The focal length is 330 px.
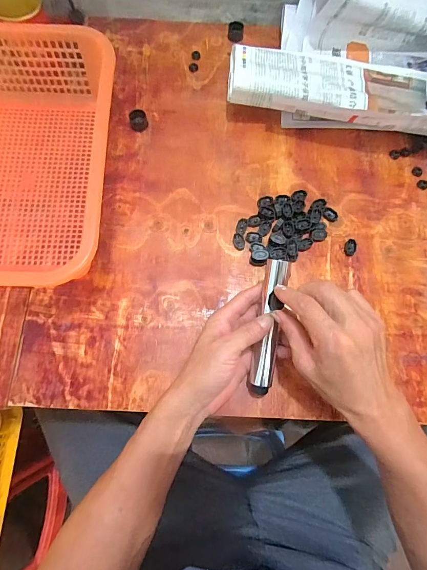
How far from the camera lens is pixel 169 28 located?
1.725 feet

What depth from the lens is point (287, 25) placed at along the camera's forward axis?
0.497 metres

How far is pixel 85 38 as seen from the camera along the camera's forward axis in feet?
1.351

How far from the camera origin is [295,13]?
0.492 metres

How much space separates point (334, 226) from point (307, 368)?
224 millimetres

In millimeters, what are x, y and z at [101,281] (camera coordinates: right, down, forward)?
(-143, -5, 416)

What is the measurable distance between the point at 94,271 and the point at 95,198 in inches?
4.10

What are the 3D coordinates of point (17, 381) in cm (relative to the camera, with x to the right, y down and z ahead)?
(-23.0, 11.3, 38.2)

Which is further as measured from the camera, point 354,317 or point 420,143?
point 420,143

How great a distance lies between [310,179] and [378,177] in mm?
99

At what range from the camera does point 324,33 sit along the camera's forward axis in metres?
0.492

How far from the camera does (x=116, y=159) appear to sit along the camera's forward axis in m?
0.460

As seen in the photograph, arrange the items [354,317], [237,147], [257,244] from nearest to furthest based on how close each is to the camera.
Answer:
[354,317] → [257,244] → [237,147]

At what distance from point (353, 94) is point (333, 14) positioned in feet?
0.382

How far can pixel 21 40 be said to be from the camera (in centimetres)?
42.2

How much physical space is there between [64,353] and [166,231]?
0.197 metres

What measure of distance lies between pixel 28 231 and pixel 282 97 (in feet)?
1.251

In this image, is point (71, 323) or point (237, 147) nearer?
point (71, 323)

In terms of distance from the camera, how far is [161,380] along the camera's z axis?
384 mm

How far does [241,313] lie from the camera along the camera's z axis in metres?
0.367

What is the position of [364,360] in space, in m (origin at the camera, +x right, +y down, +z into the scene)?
(0.131, 0.065, 0.281)

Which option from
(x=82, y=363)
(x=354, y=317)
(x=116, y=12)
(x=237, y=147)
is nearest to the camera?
(x=354, y=317)

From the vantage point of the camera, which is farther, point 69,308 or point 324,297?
point 69,308
